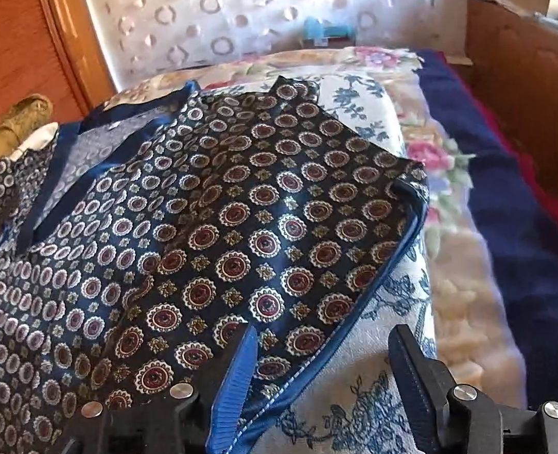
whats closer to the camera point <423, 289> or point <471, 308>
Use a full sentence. Looking at point <423, 289> and point <471, 308>, the camera sits closer to point <423, 289>.
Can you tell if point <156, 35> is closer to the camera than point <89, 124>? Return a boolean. false
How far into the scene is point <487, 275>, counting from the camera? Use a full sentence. The depth of point <487, 275> is 15.1 in.
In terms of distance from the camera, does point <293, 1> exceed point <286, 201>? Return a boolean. true
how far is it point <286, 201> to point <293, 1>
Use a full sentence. Point <286, 201> and point <293, 1> sit about 76.1 in from each other.
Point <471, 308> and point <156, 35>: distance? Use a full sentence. The estimated distance from point <156, 35> to point <471, 308> is 88.6 in.
